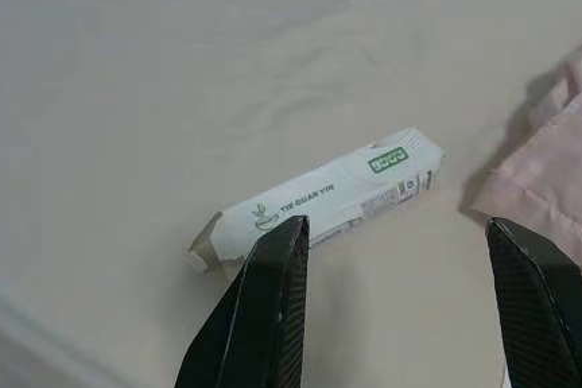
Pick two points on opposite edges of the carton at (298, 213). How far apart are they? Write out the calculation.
Real span ~ 16.5 cm
Opposite edges: (193, 262), (441, 149)
Span in pixels = sqrt((441 - 193)**2 + (262 - 149)**2) = 273 px
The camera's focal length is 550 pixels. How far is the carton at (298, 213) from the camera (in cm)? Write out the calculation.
Depth = focal length * real span / span in pixels = 550 * 16.5 / 273 = 33.2 cm
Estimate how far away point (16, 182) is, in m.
0.369
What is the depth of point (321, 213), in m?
0.324
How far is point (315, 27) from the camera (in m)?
0.442
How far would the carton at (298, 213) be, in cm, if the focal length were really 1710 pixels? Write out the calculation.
Depth = focal length * real span / span in pixels = 1710 * 16.5 / 273 = 103.4 cm
